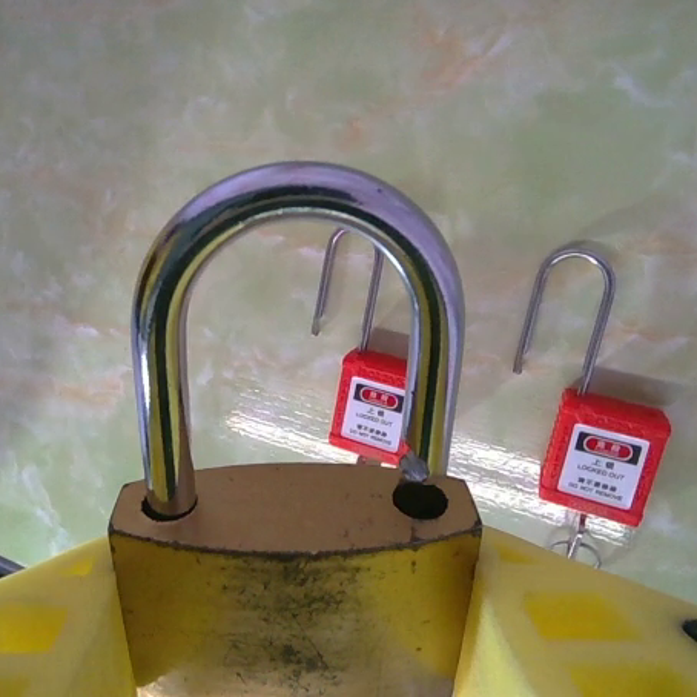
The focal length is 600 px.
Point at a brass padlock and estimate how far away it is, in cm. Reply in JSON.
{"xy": [292, 578], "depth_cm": 7.3}
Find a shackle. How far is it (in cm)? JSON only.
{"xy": [346, 197], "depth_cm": 6.8}
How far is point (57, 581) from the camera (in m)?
0.08
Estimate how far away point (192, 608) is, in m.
0.08
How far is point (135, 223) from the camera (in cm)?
32.7
